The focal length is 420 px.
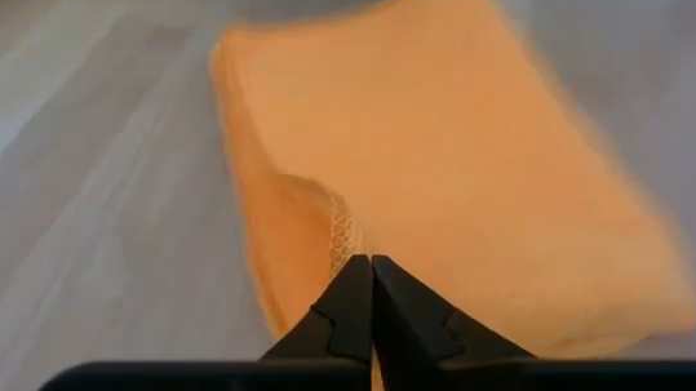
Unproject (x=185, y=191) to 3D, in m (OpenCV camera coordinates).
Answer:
(-0.073, -0.002, 0.185)

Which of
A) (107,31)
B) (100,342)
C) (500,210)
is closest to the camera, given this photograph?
(100,342)

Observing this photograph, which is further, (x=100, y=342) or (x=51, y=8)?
(x=51, y=8)

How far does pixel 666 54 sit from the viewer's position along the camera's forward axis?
0.238 m

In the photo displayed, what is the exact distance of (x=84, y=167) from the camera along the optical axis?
19.1 centimetres

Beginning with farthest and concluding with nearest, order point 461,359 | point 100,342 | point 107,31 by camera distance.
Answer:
point 107,31, point 100,342, point 461,359

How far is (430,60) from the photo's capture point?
22.0 cm

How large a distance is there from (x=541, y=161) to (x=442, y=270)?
73 mm

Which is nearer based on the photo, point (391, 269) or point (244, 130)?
point (391, 269)

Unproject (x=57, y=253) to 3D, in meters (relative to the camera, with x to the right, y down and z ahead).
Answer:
(-0.121, 0.024, 0.168)

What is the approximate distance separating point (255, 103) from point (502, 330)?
0.473 ft

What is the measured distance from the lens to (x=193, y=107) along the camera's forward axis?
0.211m

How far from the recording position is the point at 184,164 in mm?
193

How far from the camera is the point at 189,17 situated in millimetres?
248

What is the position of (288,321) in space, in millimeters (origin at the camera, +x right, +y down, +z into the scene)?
(-22, 46, 150)

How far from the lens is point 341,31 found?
22.7 centimetres

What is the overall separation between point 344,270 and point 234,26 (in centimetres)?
20.1

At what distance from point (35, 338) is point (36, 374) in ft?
0.045

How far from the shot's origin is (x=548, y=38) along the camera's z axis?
244 mm

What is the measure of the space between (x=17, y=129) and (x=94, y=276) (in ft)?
0.324

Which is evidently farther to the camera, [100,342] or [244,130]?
[244,130]

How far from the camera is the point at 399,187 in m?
0.180

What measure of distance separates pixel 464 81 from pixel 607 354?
135 millimetres
